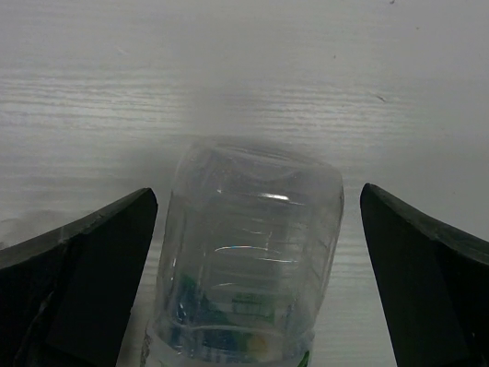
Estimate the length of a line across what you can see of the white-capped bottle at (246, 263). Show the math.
Physical size ≈ 8.7 cm
Opposite edges: (162, 246), (328, 280)
Size in pixels = √((328 - 162)² + (280 - 246)²) = 169 px
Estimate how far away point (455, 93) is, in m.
0.20
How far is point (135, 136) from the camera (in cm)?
16.9
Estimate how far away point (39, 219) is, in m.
0.17
